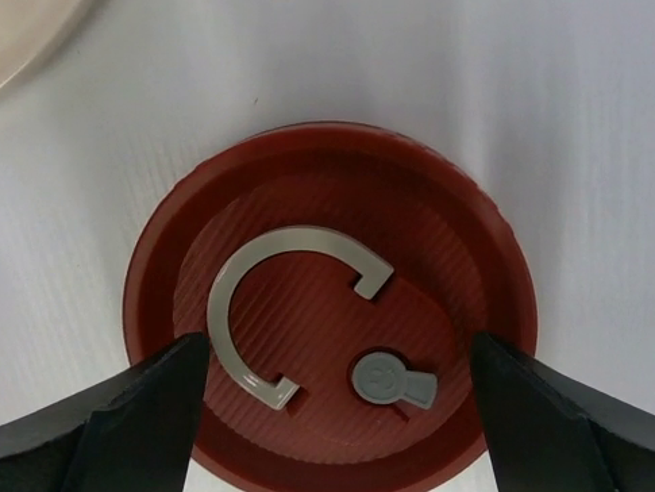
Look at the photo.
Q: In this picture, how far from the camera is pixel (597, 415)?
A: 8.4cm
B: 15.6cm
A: A: 8.4cm
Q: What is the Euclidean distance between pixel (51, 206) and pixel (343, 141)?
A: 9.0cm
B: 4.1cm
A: A: 9.0cm
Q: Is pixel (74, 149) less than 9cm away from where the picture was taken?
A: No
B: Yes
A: A: No
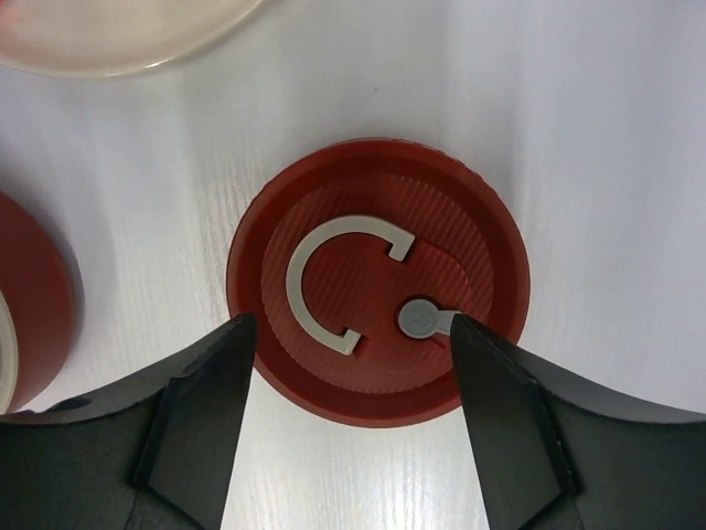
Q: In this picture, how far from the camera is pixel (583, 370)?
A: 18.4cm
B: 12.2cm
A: A: 18.4cm
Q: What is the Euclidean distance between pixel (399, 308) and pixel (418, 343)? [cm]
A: 1.7cm
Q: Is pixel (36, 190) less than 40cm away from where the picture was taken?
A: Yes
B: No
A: A: Yes
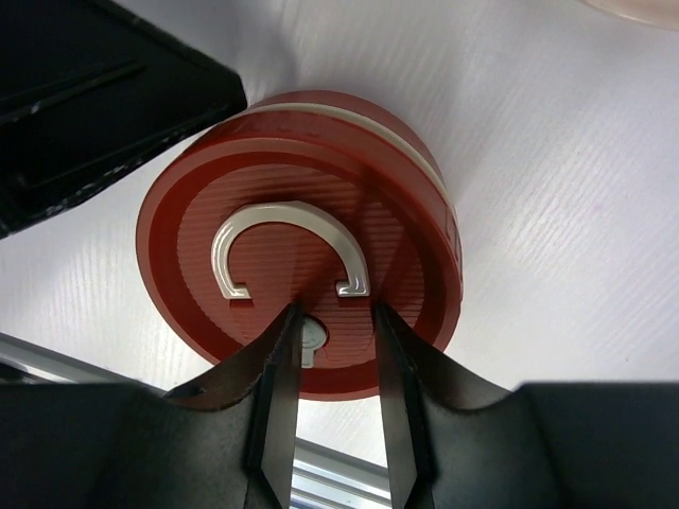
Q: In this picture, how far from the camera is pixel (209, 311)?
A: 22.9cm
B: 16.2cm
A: B: 16.2cm
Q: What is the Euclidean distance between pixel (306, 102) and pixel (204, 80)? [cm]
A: 3.3cm
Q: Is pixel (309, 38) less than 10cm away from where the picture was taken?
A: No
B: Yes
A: A: No
